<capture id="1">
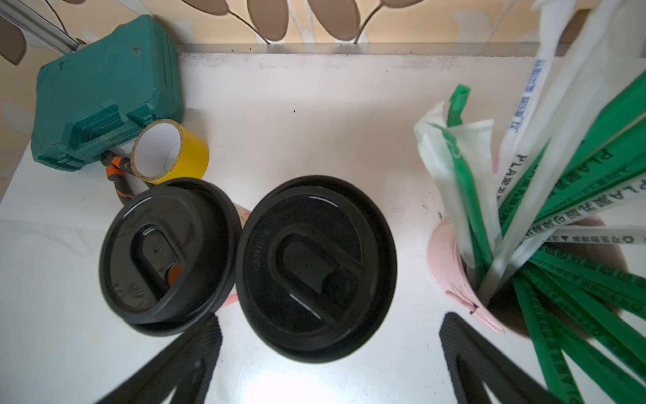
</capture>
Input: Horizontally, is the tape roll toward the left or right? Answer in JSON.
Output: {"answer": "left"}
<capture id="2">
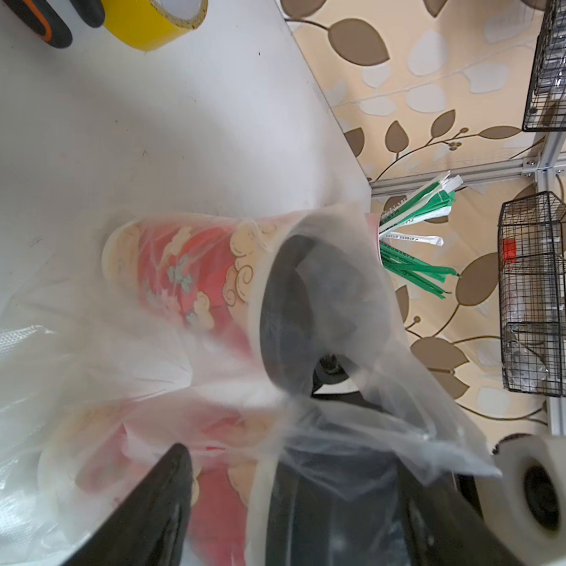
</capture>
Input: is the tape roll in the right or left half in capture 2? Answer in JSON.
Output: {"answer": "left"}
